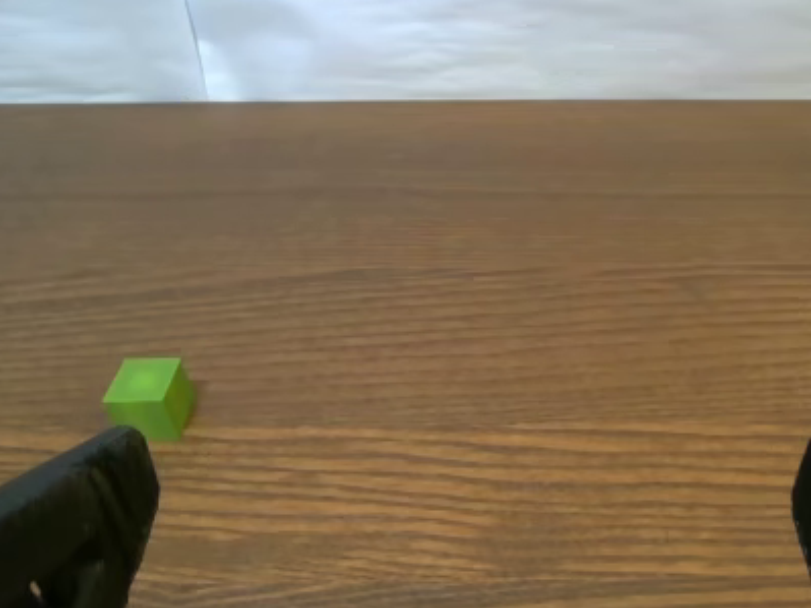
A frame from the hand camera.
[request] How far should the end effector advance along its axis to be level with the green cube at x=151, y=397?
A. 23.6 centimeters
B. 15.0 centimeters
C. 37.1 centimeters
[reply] B.
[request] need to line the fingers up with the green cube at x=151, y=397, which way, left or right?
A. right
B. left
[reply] B.
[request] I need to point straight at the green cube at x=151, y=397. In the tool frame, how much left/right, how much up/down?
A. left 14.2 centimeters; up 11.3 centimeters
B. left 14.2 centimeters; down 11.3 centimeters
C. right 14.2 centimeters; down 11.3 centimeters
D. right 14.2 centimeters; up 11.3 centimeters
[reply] B.
